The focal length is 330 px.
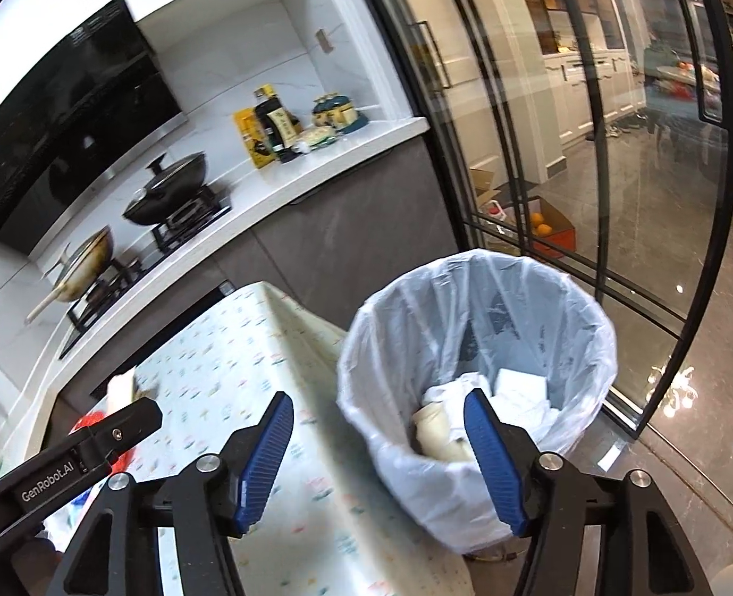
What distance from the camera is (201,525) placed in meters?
0.052

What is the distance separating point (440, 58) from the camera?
0.675 m

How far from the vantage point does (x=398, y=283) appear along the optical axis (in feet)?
1.191

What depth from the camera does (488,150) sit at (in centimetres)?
74.1

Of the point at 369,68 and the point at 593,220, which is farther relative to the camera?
the point at 369,68

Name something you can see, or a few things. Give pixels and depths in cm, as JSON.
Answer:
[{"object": "bin", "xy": [478, 363], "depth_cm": 44.8}]

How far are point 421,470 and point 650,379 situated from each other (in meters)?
0.783

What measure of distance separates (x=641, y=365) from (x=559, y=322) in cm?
58.6

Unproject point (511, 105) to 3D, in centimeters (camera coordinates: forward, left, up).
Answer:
(55.8, -29.7, 41.1)

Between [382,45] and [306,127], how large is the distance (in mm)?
556

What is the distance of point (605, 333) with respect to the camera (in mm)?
216

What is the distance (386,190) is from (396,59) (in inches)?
14.95

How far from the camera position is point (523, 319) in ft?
1.209

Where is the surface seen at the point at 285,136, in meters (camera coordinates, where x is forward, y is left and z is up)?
(0.925, 0.255, 0.505)

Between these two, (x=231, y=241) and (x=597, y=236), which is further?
(x=231, y=241)

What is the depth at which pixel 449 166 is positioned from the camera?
879mm

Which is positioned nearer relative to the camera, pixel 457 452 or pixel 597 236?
pixel 457 452

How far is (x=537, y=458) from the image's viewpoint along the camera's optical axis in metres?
0.070
